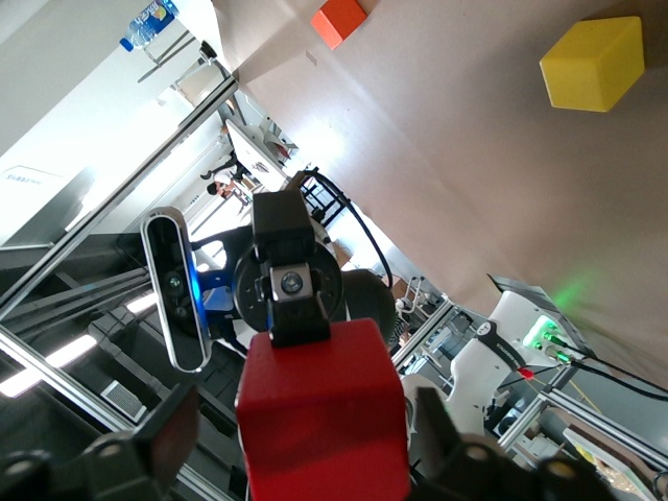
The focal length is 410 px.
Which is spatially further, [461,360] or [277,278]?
[461,360]

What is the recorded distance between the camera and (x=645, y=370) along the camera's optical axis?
0.726 m

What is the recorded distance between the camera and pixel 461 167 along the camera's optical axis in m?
0.668

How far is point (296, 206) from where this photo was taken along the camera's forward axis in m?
0.233

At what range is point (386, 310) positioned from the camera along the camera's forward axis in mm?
364

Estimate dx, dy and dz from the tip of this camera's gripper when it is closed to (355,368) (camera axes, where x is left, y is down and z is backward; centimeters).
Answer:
(-1.8, -1.2, -0.1)

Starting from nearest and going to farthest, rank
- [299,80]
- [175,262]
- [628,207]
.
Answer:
[175,262]
[628,207]
[299,80]

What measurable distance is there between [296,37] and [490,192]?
0.456 meters

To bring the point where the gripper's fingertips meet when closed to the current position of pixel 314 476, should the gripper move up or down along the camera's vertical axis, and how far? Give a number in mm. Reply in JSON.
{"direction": "down", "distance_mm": 28}

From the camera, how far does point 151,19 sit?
4.132ft

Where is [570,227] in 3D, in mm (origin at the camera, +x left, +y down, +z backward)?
(-328, -35, -563)

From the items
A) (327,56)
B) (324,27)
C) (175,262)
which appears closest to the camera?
(175,262)

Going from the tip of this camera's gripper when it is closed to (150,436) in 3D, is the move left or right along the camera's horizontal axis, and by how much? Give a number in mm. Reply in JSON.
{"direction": "left", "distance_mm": 43}

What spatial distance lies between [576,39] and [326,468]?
0.358 metres

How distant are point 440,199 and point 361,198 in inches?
20.54

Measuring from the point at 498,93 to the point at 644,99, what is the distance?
0.157 meters

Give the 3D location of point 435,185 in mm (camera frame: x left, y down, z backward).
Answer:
(-196, -133, -801)

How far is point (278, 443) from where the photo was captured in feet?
0.506

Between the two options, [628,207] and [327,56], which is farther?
[327,56]

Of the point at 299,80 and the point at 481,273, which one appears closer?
the point at 299,80

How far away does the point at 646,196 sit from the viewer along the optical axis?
417 mm

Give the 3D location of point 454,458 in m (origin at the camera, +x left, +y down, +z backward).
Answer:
(-0.031, 0.054, -0.105)

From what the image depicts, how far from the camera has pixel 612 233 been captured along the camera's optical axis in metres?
0.504

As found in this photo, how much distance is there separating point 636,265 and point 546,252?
0.517ft

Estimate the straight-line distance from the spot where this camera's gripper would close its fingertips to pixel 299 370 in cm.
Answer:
1.2

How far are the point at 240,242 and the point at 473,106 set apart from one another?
380 millimetres

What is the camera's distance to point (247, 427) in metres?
0.152
